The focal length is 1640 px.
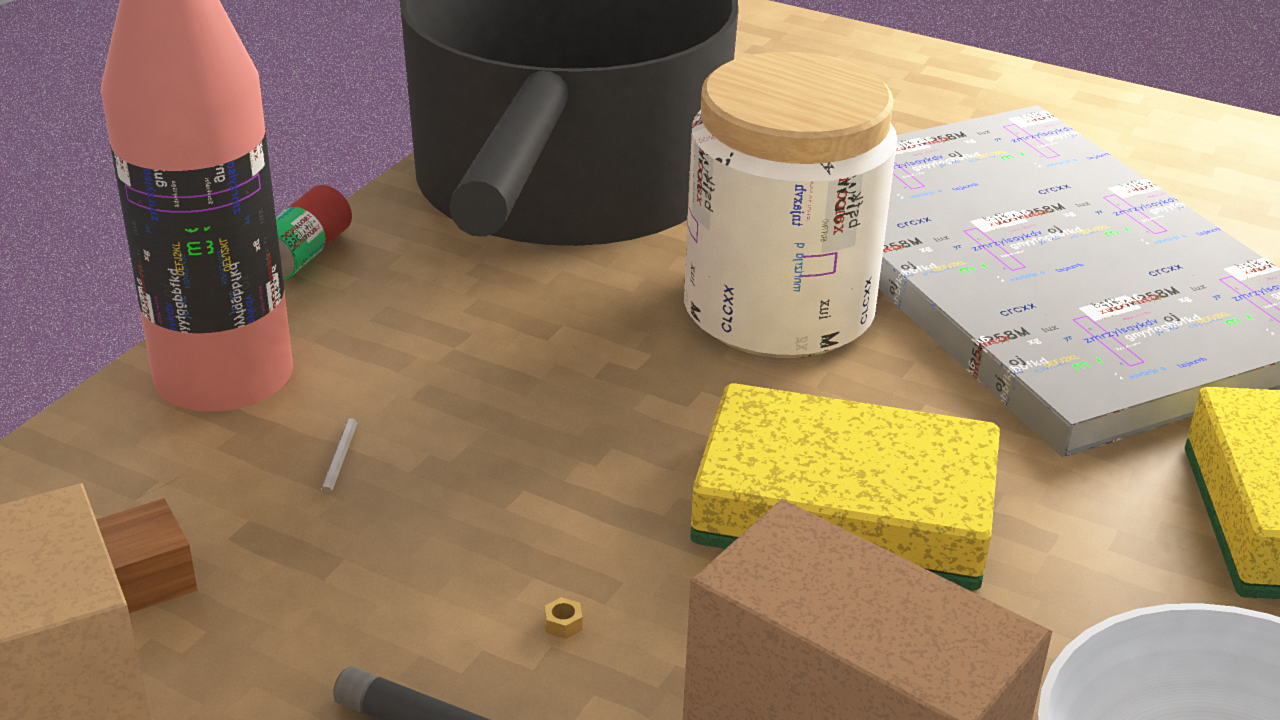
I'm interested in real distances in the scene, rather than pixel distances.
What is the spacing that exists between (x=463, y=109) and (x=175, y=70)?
0.195 metres

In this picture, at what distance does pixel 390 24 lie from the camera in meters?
3.048

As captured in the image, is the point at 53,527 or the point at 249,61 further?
the point at 249,61

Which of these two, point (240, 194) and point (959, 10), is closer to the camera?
point (240, 194)

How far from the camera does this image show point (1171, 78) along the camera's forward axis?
2.936 meters

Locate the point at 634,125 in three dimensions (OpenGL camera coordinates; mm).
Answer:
(-3, 112, -781)

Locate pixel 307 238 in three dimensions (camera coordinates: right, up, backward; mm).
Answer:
(-157, 57, -776)

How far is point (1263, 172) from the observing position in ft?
2.932

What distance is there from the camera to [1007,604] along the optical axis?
0.609 metres

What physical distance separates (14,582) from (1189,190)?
63.9 centimetres

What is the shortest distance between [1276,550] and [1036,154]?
32.2cm

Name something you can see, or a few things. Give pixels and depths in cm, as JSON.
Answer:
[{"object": "book", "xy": [1072, 279], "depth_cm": 76.5}]

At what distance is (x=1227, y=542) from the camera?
0.628m

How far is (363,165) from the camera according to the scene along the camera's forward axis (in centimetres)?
259.8

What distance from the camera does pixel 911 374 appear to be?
2.392 ft

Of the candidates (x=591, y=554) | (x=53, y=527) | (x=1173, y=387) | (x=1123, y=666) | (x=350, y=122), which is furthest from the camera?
(x=350, y=122)

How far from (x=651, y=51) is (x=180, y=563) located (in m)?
0.439

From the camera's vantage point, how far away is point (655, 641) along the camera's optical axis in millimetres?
589
